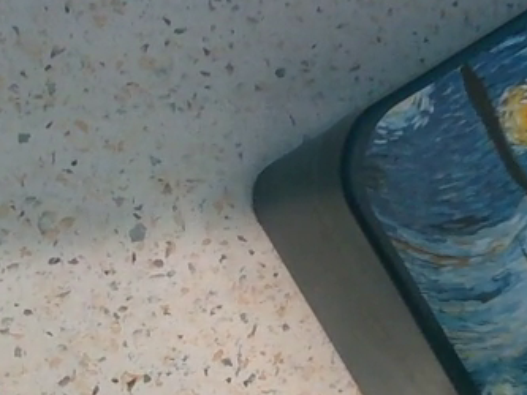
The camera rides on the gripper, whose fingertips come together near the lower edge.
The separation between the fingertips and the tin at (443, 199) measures 4.3 cm.
